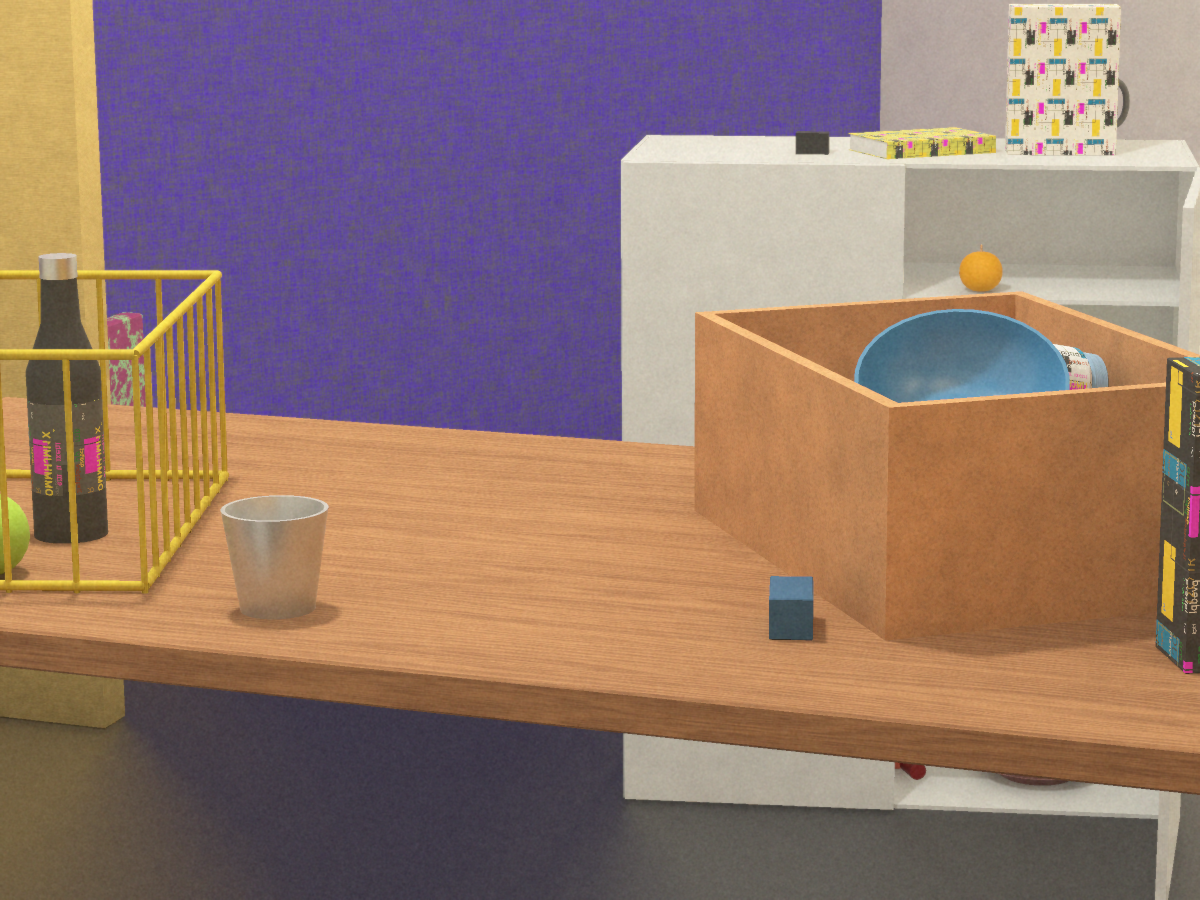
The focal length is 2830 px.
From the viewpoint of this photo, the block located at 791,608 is 2.02 m away.
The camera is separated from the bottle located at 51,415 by 2.27 m.
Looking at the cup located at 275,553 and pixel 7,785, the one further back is pixel 7,785.
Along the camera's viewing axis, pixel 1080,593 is 2.06 m out.
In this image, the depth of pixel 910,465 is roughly 2.00 m.
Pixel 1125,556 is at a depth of 2.07 m.
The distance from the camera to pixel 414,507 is 2.41 m.
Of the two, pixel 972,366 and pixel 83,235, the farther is pixel 83,235.
